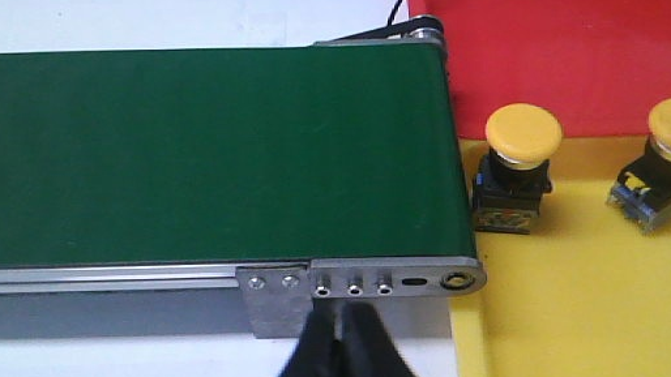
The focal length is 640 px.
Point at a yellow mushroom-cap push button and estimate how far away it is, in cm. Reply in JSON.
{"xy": [512, 184], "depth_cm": 34.4}
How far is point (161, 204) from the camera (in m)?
0.314
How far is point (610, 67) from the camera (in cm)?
46.8
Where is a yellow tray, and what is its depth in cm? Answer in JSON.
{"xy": [607, 341], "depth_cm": 33.4}
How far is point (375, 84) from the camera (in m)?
0.362
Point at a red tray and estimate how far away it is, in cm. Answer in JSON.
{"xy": [586, 13], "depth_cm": 50.6}
